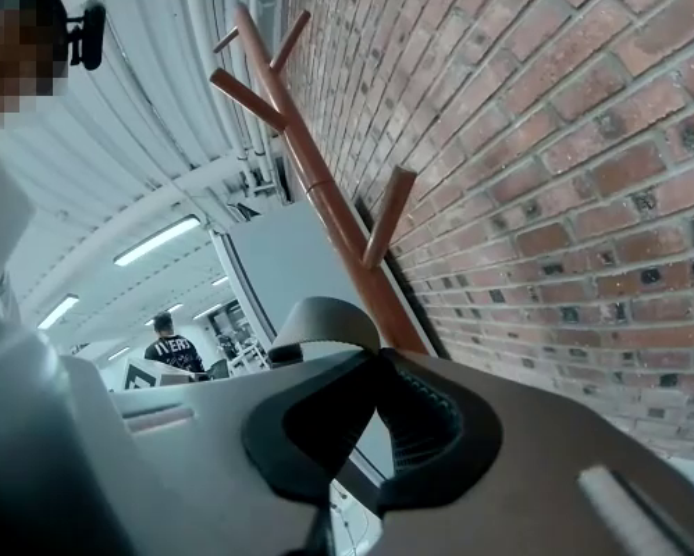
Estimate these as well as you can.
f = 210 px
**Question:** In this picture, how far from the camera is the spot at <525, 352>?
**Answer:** 17 inches

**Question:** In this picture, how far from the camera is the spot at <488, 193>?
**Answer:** 13 inches

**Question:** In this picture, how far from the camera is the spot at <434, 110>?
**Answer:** 13 inches

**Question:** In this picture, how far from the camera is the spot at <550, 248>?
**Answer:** 11 inches

